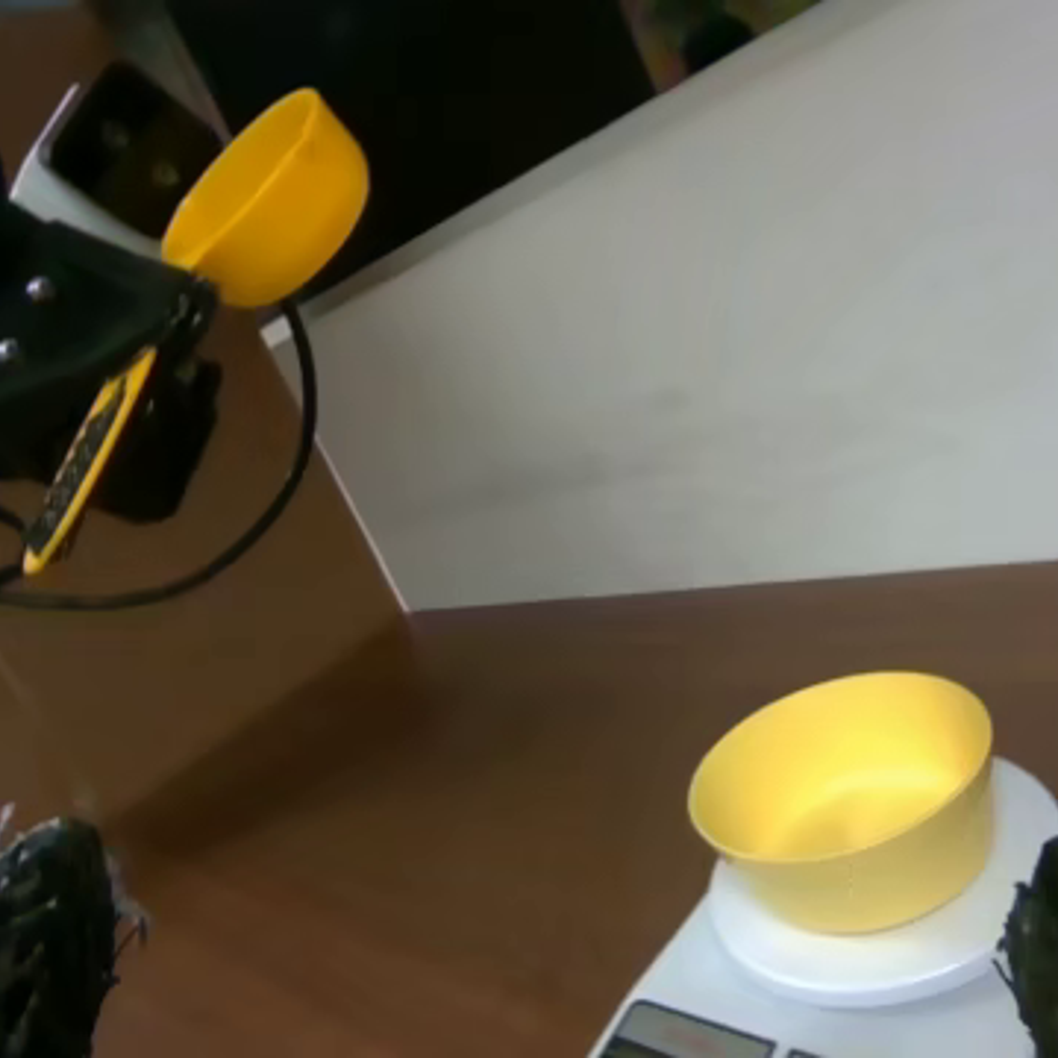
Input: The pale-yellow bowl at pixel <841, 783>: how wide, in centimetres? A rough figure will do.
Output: 11 centimetres
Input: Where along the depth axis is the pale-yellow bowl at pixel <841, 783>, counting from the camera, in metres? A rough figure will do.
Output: 0.41 metres
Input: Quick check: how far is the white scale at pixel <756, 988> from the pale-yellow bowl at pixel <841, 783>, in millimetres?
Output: 95 millimetres
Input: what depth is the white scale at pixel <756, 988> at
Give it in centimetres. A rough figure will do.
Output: 36 centimetres
